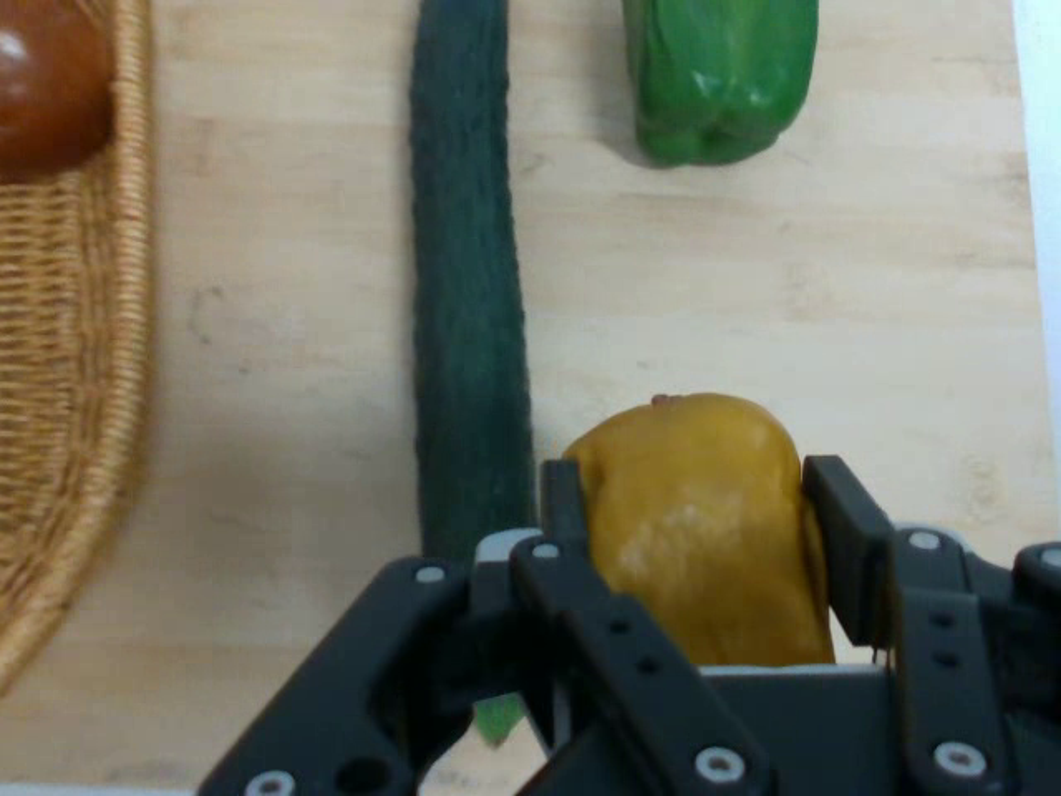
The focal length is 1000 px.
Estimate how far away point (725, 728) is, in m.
0.097
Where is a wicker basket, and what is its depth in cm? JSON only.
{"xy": [92, 400], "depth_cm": 34.2}
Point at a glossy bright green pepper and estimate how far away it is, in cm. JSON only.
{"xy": [721, 65], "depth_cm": 32.8}
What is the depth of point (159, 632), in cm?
33.1
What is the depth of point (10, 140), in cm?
33.1
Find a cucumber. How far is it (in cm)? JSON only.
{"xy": [469, 281], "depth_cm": 33.4}
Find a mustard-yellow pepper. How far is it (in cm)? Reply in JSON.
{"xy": [705, 524], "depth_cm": 17.6}
